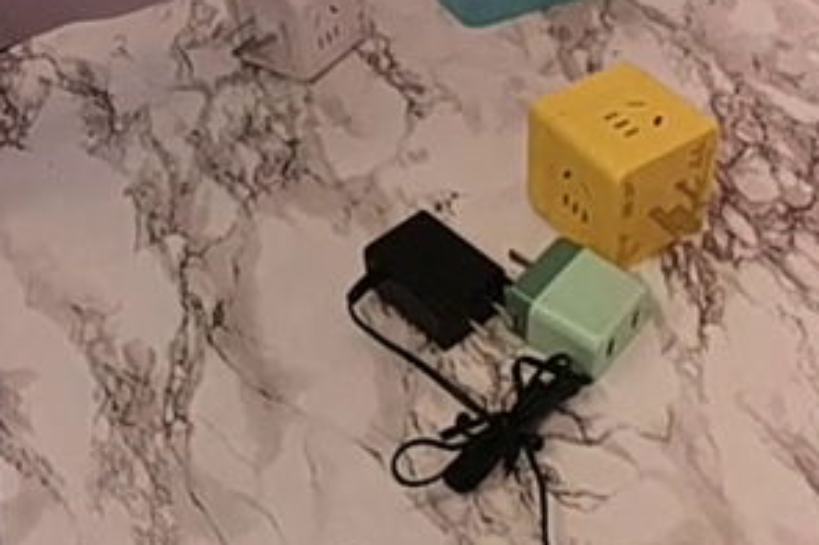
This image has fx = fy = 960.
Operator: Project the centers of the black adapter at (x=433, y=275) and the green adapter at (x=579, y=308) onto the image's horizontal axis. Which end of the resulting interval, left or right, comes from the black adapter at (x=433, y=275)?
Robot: left
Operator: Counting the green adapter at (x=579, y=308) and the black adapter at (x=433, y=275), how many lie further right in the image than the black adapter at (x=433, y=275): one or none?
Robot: one
